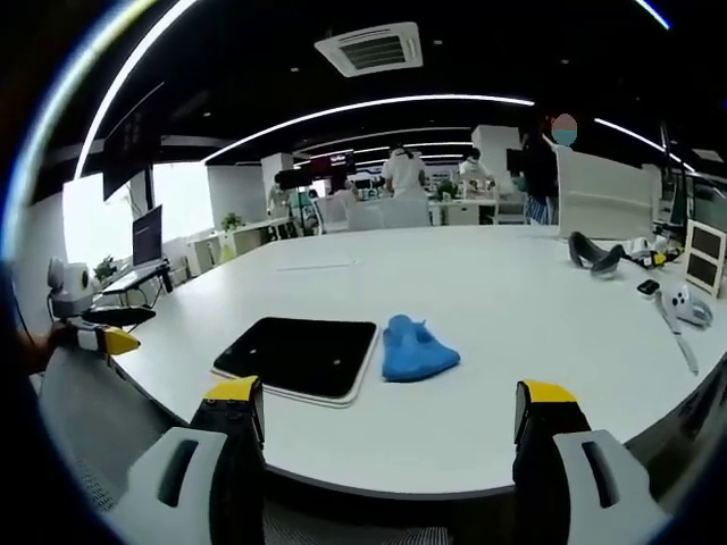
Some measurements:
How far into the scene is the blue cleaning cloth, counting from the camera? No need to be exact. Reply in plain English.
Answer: By my estimate, the blue cleaning cloth is 25 centimeters from the camera.
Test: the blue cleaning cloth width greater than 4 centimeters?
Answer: Yes.
